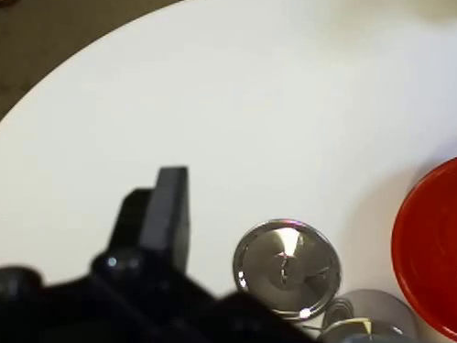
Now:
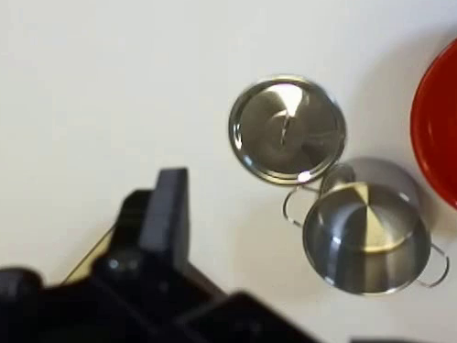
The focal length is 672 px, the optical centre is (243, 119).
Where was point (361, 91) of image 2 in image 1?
[348, 229]
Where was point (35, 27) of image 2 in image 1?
[52, 194]
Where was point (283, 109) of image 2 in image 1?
[282, 250]
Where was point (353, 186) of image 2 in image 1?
[354, 321]
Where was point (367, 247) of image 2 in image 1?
out of view
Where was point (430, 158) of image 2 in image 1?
[416, 289]
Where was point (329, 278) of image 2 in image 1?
out of view
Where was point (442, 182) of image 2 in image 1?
[430, 312]
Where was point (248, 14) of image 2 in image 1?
[239, 167]
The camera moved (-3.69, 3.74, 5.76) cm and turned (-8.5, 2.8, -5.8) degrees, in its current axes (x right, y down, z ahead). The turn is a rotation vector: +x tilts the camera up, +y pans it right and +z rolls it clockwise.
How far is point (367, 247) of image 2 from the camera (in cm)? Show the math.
Match in image 1: out of view, so can't triangulate
Depth ≈ 51.2 cm
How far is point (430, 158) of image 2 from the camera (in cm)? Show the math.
Match in image 1: (416, 289)
Lens distortion: small
With the camera's turn undone = (416, 289) rotated by (8.5, -2.8, 5.8) degrees = (365, 199)
Parallax in x = 365 - 430 = -65 px
Pixels from centre = 365 - 243 = 122 px
Depth = (focal length × move right - pixels from centre × move ahead) / parallax = (672 × (-3.69) - 122 × 5.76) / (-65) = (-2479.68 - 702.72) / (-65) = -3182.4 / (-65) = 49.0 cm
